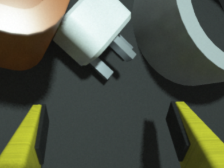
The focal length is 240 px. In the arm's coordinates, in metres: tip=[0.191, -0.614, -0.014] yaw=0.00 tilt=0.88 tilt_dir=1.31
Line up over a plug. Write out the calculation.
Plug: at (94, 30)
Spot straight below the gripper: (96, 111)
Gap right in the picture ≈ -0.011 m
Gap up in the picture ≈ 0.042 m
Picture right, in the arm's axes = (cos(yaw), sin(yaw)) = (cos(0.00), sin(0.00)) = (1.000, 0.000)
Picture up, in the arm's axes = (-sin(yaw), cos(yaw)) = (0.000, 1.000)
Move = gap right × picture right + gap up × picture up = -0.011 × (1.000, 0.000) + 0.042 × (0.000, 1.000) = (-0.011, 0.042) m
Target = tip + move = (0.191, -0.614) + (-0.011, 0.042) = (0.180, -0.572) m
Distance to move = √((-0.011)² + 0.042²) = 0.043 m
Lined up before the move (within 0.02 m)? 0.043 ≥ 0.02, so no
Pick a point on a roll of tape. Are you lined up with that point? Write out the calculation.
Roll of tape: at (188, 46)
Spot straight below the gripper: (96, 111)
Gap right in the picture ≈ 0.039 m
Gap up in the picture ≈ 0.034 m
Picture right, in the arm's axes = (cos(yaw), sin(yaw)) = (cos(0.00), sin(0.00)) = (1.000, 0.000)
Picture up, in the arm's axes = (-sin(yaw), cos(yaw)) = (0.000, 1.000)
Move = gap right × picture right + gap up × picture up = 0.039 × (1.000, 0.000) + 0.034 × (0.000, 1.000) = (0.039, 0.034) m
Target = tip + move = (0.191, -0.614) + (0.039, 0.034) = (0.230, -0.580) m
Distance to move = √(0.039² + 0.034²) = 0.052 m
Lined up (within 0.02 m)? 0.052 ≥ 0.02, so no
